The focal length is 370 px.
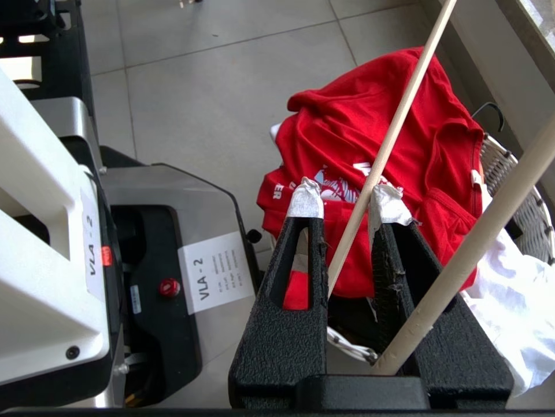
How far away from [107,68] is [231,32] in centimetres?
36.1

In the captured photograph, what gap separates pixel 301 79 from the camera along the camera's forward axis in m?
1.010

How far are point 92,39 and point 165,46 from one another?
0.230m

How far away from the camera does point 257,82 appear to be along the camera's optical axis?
1021 millimetres

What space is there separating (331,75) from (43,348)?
88.8 cm

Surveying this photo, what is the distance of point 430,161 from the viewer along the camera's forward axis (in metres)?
0.488

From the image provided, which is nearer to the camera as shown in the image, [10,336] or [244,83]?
[10,336]

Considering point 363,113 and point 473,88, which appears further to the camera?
point 473,88

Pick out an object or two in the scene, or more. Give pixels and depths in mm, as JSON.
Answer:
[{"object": "garment", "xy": [336, 127], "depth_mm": 482}]

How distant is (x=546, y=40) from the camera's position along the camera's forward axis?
2.077ft

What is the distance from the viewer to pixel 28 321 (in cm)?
28.8

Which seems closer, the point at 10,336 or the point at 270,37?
the point at 10,336

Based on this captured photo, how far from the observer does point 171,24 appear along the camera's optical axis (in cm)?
114.0

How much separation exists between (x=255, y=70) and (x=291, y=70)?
0.322 feet

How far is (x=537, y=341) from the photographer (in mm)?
380

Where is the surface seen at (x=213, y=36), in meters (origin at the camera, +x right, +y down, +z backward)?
(-0.182, -0.493, -1.102)

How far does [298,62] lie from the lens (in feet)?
3.385

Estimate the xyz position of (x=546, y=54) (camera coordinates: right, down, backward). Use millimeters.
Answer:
(490, -281, -635)
